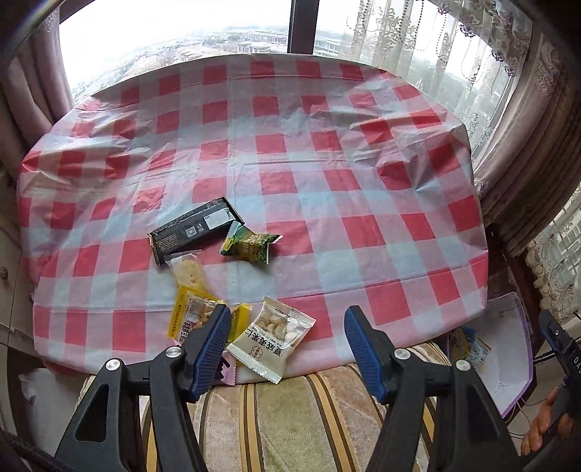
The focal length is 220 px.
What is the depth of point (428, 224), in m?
0.337
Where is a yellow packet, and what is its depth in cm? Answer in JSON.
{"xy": [189, 319], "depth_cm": 22.9}
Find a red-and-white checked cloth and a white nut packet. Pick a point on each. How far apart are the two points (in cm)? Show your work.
Red-and-white checked cloth: pixel (326, 203), depth ≈ 33.9 cm
White nut packet: pixel (272, 339), depth ≈ 21.6 cm
Difference across the image ≈ 18.2 cm
Depth difference = 33.9 - 21.6 = 12.3 cm
Total distance = √(difference across the image² + depth difference²) = √(18.2² + 12.3²) = 22.0 cm
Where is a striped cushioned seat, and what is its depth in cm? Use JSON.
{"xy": [291, 417], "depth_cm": 15.3}
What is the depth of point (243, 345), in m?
0.213
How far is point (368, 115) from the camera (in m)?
0.393
